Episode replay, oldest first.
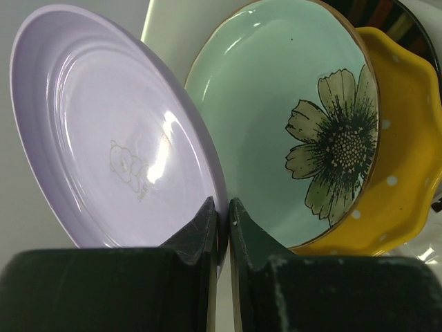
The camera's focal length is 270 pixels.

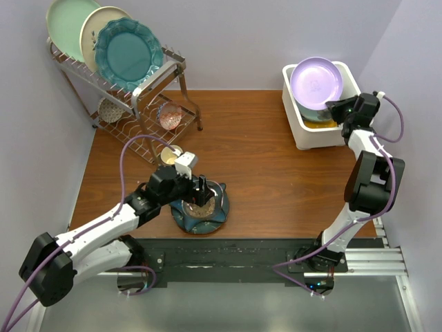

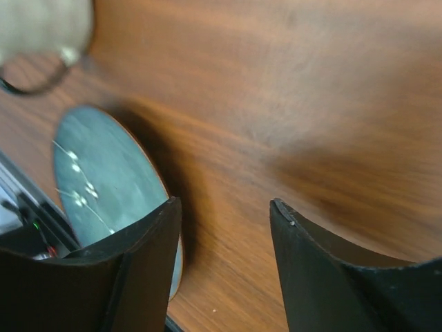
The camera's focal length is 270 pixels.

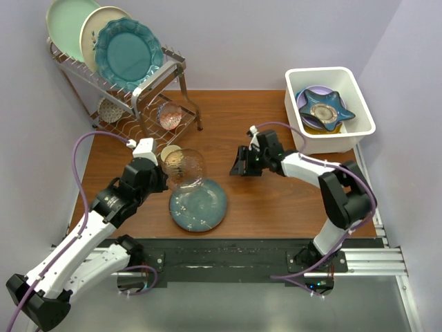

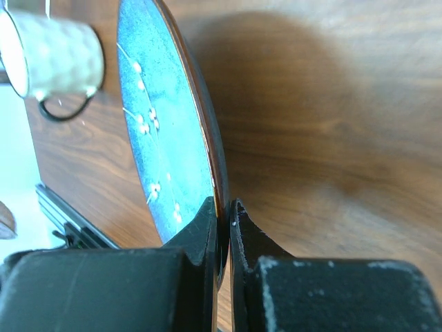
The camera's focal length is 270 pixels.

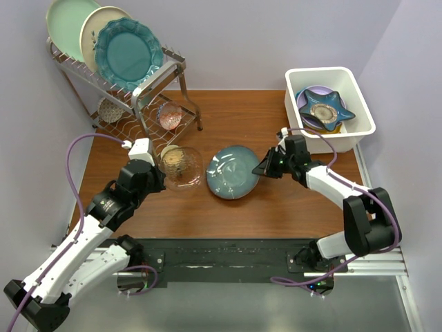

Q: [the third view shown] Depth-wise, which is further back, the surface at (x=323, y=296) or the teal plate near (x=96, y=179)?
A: The teal plate near (x=96, y=179)
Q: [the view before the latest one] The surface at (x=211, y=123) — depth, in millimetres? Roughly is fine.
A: 106 millimetres
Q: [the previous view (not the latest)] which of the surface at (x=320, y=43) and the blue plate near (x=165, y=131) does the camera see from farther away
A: The blue plate near (x=165, y=131)
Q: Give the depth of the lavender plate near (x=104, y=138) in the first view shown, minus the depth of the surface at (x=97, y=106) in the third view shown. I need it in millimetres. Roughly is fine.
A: -84 millimetres
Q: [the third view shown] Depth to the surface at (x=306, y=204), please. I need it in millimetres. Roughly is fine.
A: 170 millimetres
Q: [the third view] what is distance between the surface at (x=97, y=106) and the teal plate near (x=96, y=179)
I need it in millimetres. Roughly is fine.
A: 75 millimetres
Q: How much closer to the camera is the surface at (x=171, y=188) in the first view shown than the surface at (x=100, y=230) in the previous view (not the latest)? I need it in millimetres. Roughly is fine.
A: 324 millimetres
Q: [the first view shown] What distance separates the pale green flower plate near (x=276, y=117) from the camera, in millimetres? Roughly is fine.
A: 212 millimetres
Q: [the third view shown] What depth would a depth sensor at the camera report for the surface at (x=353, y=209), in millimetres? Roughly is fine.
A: 154 millimetres
